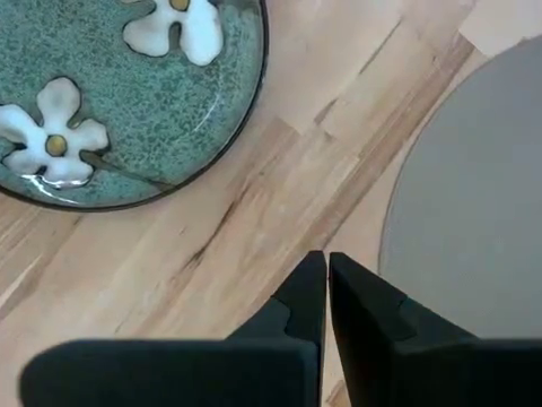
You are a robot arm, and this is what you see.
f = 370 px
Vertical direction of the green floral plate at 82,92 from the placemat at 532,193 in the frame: up
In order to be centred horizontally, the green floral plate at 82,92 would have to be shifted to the right.
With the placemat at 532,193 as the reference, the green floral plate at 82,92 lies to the left in the picture.
